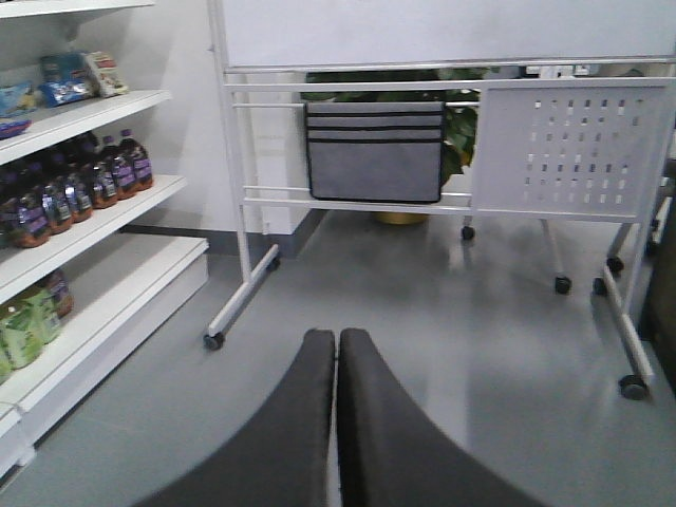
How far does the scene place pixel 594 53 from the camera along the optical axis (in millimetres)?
1278

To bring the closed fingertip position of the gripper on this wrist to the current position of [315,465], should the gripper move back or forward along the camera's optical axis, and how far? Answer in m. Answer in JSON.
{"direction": "back", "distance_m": 0.054}

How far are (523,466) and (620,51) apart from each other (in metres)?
0.98

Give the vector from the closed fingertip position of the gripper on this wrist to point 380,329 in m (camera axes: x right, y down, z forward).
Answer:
(0.133, 0.268, 1.565)

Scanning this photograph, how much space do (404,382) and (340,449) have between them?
1.40 metres

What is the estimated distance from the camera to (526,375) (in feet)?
4.30

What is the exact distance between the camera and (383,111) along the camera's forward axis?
4.738ft

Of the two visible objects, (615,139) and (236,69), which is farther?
(236,69)

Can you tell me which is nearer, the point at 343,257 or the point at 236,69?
the point at 236,69

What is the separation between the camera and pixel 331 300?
6.093 feet

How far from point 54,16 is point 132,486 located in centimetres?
149.6

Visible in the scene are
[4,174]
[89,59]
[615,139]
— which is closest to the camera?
[615,139]

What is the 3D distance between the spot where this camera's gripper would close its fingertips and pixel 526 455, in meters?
1.13

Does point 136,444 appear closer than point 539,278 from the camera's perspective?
Yes

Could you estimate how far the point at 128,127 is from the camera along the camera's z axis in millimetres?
2070

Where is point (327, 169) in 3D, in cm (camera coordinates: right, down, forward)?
(-3.4, -20.2, 156.8)

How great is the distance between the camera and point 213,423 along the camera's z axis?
1354 millimetres

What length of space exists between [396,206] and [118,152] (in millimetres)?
901

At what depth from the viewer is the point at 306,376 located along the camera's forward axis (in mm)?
94

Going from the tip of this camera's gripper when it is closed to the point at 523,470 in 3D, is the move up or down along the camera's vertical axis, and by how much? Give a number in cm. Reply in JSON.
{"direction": "down", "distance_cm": 44.5}

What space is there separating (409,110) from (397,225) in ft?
3.45

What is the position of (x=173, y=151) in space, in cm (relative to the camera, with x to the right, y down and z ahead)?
(-66.1, -34.0, 209.0)

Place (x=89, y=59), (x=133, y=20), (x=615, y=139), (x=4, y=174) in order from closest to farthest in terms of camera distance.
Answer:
(x=615, y=139) < (x=4, y=174) < (x=89, y=59) < (x=133, y=20)

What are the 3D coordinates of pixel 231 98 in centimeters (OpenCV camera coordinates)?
(-32.0, -41.2, 156.0)

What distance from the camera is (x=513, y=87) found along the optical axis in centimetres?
133.8

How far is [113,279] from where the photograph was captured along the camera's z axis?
5.726 ft

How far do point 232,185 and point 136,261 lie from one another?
18.67 inches
